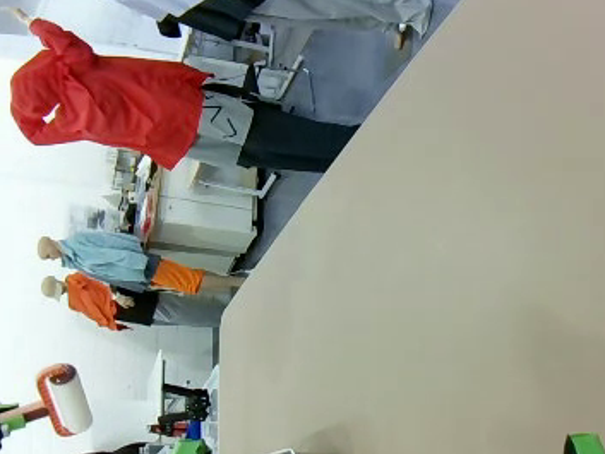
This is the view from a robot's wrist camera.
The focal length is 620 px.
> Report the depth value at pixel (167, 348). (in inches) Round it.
185 in.
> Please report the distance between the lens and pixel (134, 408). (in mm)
4445 mm.
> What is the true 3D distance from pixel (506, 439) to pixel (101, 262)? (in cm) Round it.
390 cm.
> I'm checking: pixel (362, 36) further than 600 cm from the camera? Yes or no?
No.
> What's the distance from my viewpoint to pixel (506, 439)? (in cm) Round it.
38 cm.
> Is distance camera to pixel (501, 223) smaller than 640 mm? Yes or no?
Yes.
